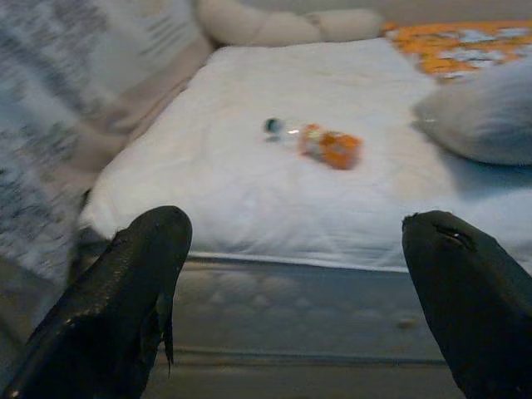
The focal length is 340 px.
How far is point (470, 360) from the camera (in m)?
0.071
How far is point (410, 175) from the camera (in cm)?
53.8
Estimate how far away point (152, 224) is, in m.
0.083
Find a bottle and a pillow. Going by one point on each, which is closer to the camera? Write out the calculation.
Bottle: pixel (337, 149), depth ≈ 55.1 cm
Pillow: pixel (479, 115), depth ≈ 45.7 cm
Comparison: 45.7 < 55.1
Closer to the camera: pillow
